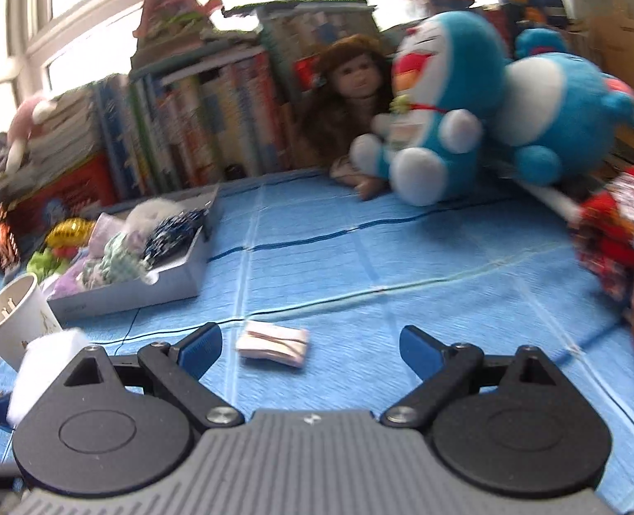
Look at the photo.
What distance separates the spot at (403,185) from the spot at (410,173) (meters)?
0.016 m
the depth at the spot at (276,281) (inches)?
10.4 in
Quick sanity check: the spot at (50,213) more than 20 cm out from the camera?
yes
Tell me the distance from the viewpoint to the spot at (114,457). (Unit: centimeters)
3.7 cm
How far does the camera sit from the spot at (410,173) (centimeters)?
26.6 cm
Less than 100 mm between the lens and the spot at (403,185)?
no
